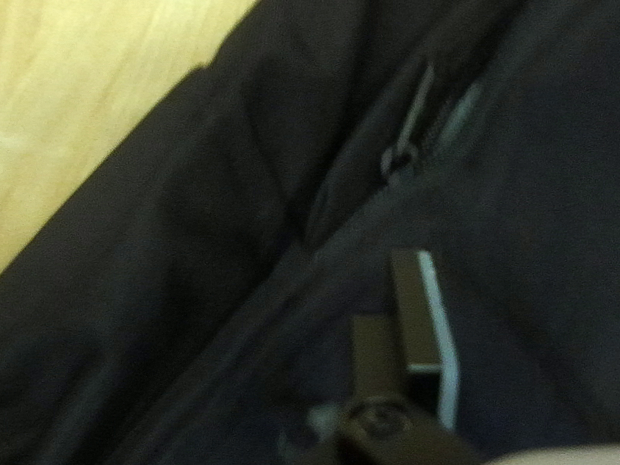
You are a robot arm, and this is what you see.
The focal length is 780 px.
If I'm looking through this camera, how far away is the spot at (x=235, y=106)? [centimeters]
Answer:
23.1 cm or so.
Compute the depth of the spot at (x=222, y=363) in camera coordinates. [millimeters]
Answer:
The depth is 228 mm.
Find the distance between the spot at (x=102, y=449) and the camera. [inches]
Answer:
Depth: 8.7 in.
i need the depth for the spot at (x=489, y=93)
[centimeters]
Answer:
Close to 25.3 cm.
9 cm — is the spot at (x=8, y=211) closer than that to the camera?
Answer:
No.
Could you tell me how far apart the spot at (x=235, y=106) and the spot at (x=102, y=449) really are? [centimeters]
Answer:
10.7 cm
